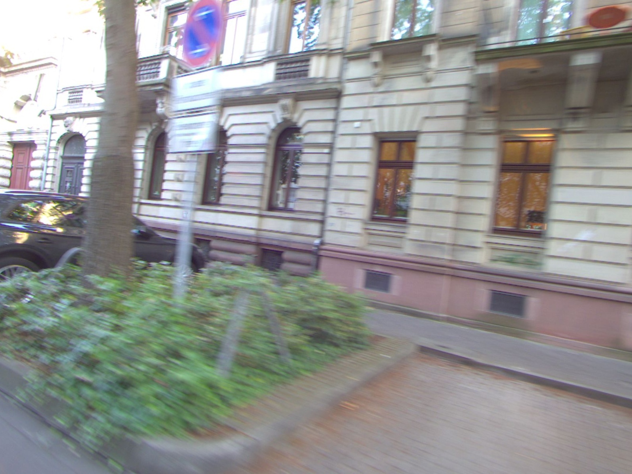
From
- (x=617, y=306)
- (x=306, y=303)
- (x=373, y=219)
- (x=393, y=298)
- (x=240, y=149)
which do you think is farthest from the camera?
(x=240, y=149)

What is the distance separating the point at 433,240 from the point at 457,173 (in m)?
1.36

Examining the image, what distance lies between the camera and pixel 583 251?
6.63m

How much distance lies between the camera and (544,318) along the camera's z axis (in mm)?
6791

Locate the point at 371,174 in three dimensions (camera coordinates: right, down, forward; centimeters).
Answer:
(127, -136, 883)

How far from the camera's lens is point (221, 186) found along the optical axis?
11.7 m

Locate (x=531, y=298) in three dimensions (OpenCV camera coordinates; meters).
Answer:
(3.89, 1.07, 6.92)

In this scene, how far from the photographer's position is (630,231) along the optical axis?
20.7 ft

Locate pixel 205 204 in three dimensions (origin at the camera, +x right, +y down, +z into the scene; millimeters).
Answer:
(-3320, -934, 11928)

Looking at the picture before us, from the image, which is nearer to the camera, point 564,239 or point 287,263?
point 564,239

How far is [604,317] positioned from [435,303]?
2.76 m

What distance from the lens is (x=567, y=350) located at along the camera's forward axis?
21.4ft

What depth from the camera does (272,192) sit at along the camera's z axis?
10660 mm

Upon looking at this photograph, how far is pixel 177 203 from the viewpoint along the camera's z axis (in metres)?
12.1

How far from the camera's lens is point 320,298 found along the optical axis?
16.4 feet

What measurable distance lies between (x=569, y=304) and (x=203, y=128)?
659cm

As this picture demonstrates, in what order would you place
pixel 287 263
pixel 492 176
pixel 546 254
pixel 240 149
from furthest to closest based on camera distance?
pixel 240 149 > pixel 287 263 > pixel 492 176 > pixel 546 254

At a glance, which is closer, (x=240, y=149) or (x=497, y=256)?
(x=497, y=256)

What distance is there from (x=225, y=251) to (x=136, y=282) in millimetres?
5472

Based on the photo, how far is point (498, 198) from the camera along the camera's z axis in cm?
776

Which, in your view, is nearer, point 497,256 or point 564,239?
point 564,239

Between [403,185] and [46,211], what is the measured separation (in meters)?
9.85

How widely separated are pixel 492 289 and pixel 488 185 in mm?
1920
